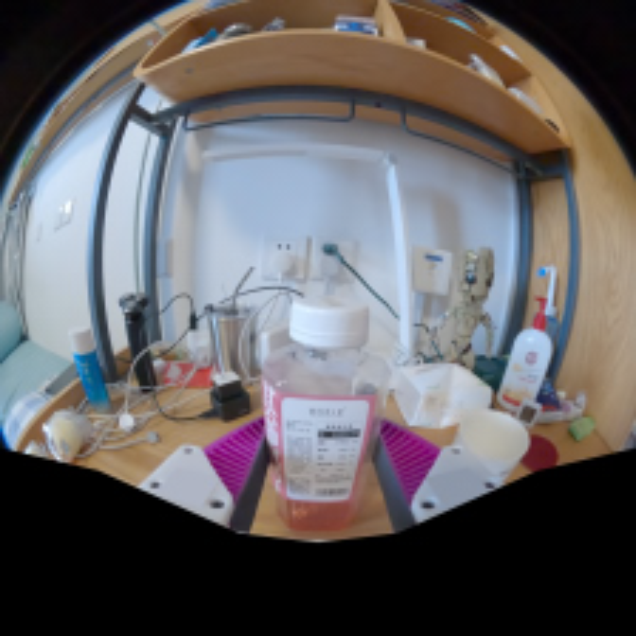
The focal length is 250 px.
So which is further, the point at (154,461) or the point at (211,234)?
The point at (211,234)
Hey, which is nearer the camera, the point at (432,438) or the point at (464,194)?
The point at (432,438)
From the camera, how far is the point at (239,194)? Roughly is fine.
Approx. 42 centimetres
